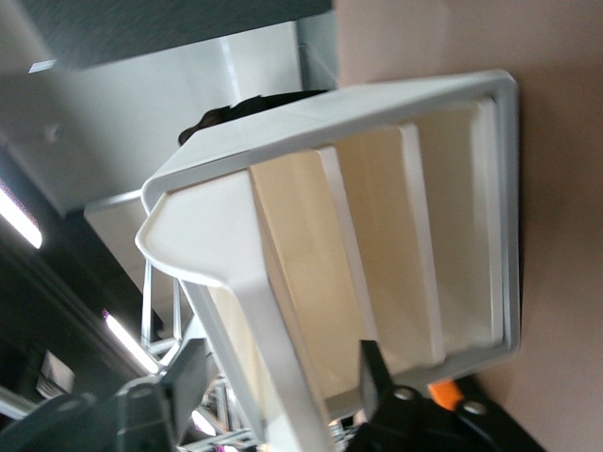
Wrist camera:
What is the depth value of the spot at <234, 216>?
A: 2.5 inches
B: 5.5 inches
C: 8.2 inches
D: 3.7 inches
C
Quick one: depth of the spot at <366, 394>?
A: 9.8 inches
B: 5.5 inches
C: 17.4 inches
B
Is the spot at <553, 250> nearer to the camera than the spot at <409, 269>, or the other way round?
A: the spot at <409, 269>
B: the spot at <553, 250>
B
